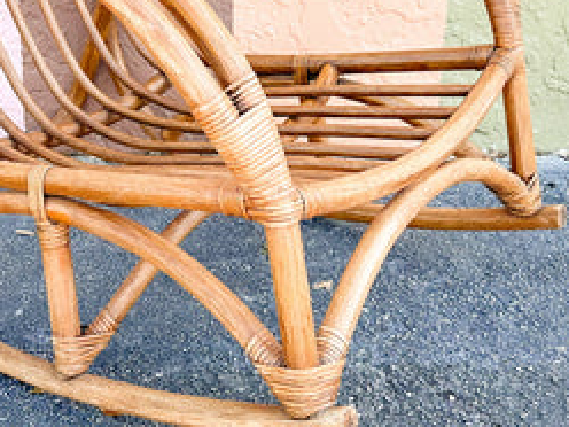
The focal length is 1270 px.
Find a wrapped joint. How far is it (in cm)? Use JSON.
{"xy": [253, 152], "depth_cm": 107.8}
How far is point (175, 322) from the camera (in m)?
1.51
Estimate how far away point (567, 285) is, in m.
1.58
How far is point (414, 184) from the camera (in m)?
1.25
